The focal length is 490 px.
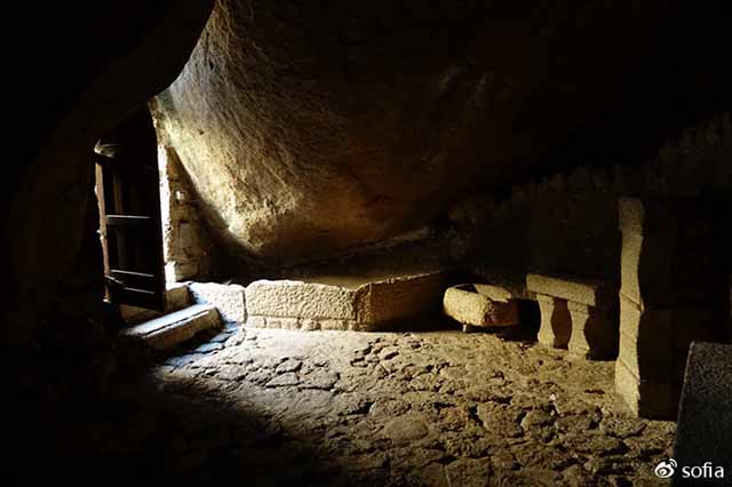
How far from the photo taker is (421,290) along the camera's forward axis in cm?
560

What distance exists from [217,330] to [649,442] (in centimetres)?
414

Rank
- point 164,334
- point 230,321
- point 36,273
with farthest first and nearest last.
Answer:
point 230,321
point 164,334
point 36,273

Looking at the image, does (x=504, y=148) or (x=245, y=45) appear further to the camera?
(x=504, y=148)

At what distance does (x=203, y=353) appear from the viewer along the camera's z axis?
4746 mm

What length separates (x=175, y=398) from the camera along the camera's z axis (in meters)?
3.75

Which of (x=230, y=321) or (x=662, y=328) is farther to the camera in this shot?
(x=230, y=321)

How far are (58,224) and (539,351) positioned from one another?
13.1 feet

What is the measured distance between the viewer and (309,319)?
214 inches

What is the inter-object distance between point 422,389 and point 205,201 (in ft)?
12.4

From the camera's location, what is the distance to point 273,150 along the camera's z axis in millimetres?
4957

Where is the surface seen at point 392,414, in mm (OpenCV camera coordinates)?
(189, 1203, 3453)

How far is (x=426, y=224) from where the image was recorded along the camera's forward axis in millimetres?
6109

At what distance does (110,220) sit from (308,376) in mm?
2399

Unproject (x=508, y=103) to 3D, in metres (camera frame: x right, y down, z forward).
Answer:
(1.29, -1.27, 4.46)

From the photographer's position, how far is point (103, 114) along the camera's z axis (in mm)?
2521

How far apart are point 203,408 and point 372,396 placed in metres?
1.25

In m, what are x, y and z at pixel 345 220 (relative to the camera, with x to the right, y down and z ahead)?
(-0.23, -0.27, 5.76)

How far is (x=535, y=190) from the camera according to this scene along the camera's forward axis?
5.27 metres

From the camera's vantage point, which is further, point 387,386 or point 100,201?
point 100,201

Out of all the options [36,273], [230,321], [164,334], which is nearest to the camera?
[36,273]

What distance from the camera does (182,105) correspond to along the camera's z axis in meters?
5.15

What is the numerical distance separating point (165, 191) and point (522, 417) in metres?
4.70
